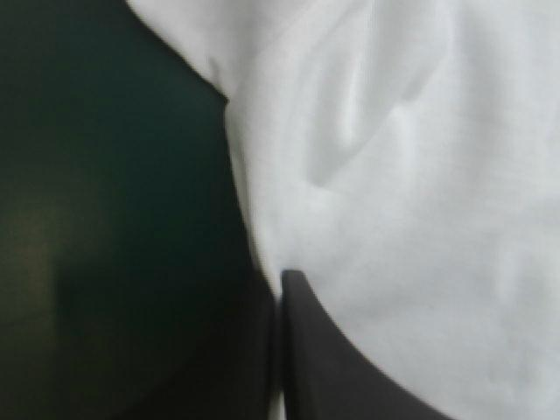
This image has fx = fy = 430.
Input: Depth estimate for point [52, 192], please. Give it in centimetres.
Output: ~11 cm.
Input: Compute the depth of point [132, 125] in camera coordinates. Give it in centimetres.
Output: ~11 cm.
Input: please estimate depth for point [466, 127]
Give it in centimetres.
Output: ~13 cm.
Input: At what distance from the camera does point [69, 396] appear (centimetres)?
Output: ~12 cm.
